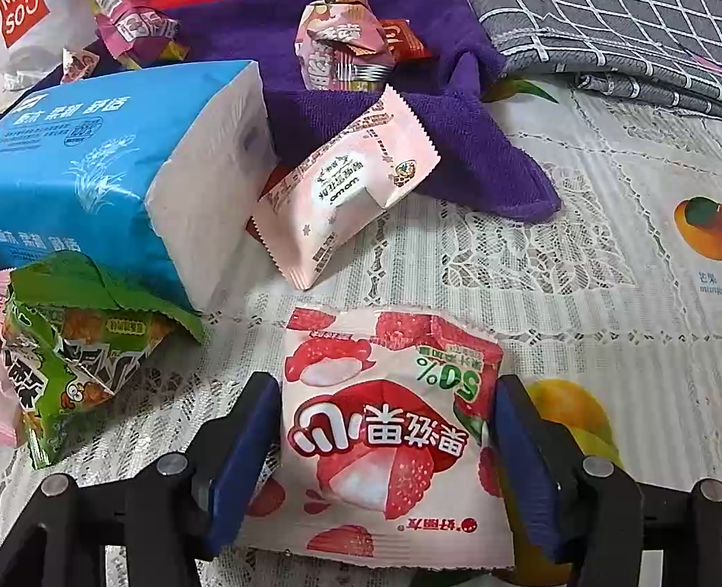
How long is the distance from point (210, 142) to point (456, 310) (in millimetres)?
102

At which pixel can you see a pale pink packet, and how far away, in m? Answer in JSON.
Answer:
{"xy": [350, 186], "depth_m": 0.140}

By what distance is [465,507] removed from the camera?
91mm

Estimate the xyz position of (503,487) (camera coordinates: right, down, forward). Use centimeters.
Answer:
(3.4, 4.8, 9.3)

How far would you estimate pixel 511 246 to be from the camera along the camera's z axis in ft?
0.513

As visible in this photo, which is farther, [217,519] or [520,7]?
[520,7]

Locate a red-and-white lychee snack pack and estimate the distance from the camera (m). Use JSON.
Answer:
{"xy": [384, 433], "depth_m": 0.099}

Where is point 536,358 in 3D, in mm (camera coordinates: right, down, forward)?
(56, 22, 127)

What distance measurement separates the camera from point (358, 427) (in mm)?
100

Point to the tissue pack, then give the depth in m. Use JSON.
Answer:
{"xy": [103, 180], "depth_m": 0.106}

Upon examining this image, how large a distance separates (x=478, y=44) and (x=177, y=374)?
0.701ft

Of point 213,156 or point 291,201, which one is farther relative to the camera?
point 291,201

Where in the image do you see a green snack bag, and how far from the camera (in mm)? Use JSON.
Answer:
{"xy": [75, 358], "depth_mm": 95}

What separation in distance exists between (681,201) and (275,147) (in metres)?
0.207

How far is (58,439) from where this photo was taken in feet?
0.348

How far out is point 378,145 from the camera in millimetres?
146

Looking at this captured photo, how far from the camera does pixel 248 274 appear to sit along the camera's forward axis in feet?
0.508

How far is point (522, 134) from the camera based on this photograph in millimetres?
201

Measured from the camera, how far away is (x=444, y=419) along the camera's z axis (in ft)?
0.335

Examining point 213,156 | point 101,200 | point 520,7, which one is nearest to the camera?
point 101,200

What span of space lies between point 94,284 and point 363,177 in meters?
0.092

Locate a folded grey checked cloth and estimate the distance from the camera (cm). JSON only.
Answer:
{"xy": [617, 15], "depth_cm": 25.3}
